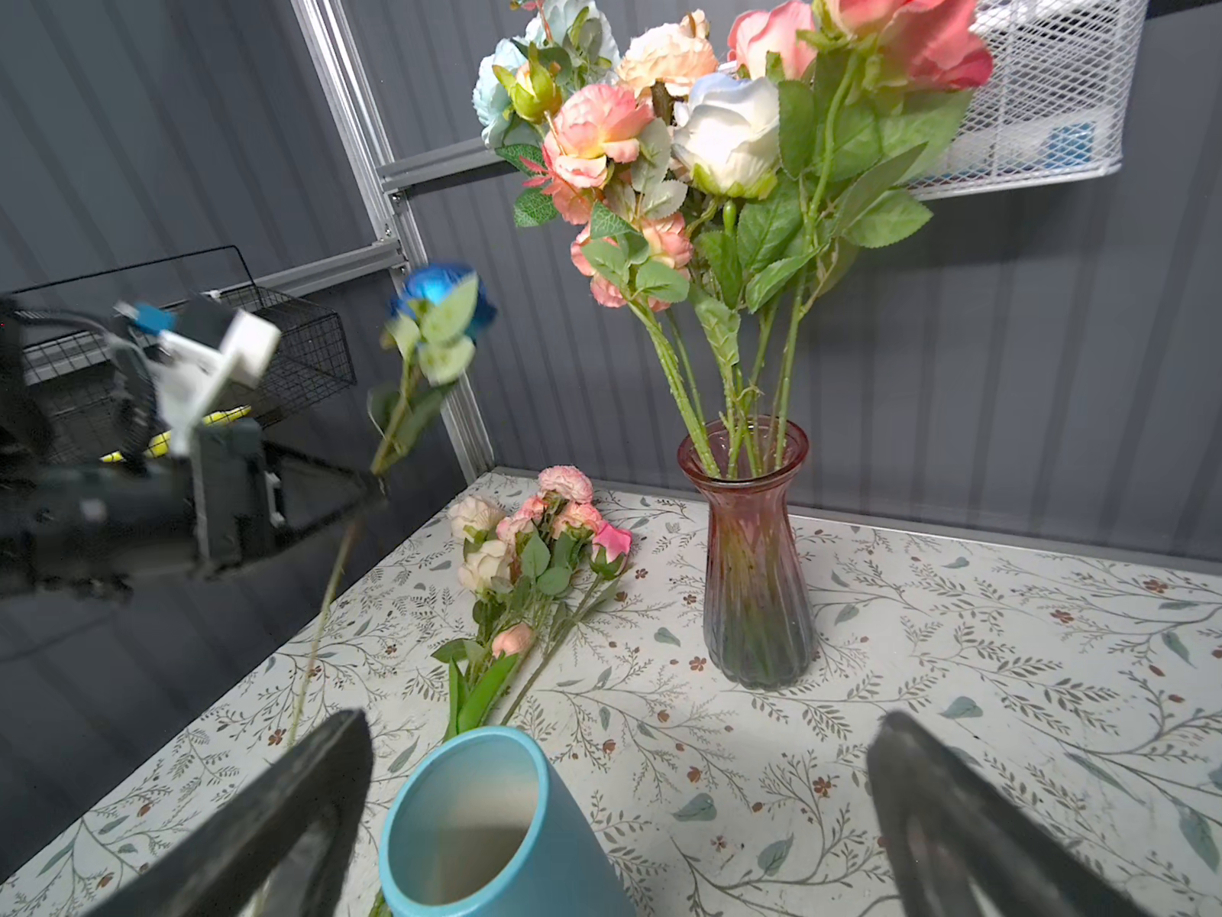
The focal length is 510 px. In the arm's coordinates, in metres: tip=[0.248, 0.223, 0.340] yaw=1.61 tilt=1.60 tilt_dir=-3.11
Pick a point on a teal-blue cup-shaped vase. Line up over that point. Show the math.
Teal-blue cup-shaped vase: pixel (487, 848)
Where the gripper would land: below the picture
Gap right in the picture: about -0.105 m
Gap up in the picture: about 0.087 m
Picture right, in the arm's axes = (cos(yaw), sin(yaw)) = (cos(1.61), sin(1.61)) = (-0.039, 0.999)
Picture up, in the arm's axes = (-sin(yaw), cos(yaw)) = (-0.999, -0.039)
Move = gap right * picture right + gap up * picture up = -0.105 * (-0.039, 0.999) + 0.087 * (-0.999, -0.039) = (-0.083, -0.108) m
Target = tip + move = (0.248, 0.223) + (-0.083, -0.108) = (0.165, 0.115) m
Distance to move = sqrt((-0.083)^2 + (-0.108)^2) = 0.136 m
Lined up to begin with (within 0.02 m)? 0.136 >= 0.02, so no
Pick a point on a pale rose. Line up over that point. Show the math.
Pale rose: pixel (762, 33)
Where the gripper would land: below the picture
Gap right in the picture: about 0.114 m
Gap up in the picture: about 0.324 m
Picture right, in the arm's axes = (cos(yaw), sin(yaw)) = (cos(1.61), sin(1.61)) = (-0.039, 0.999)
Picture up, in the arm's axes = (-sin(yaw), cos(yaw)) = (-0.999, -0.039)
Move = gap right * picture right + gap up * picture up = 0.114 * (-0.039, 0.999) + 0.324 * (-0.999, -0.039) = (-0.328, 0.101) m
Target = tip + move = (0.248, 0.223) + (-0.328, 0.101) = (-0.080, 0.324) m
Distance to move = sqrt((-0.328)^2 + 0.101^2) = 0.343 m
Lined up to begin with (within 0.02 m)? 0.343 >= 0.02, so no
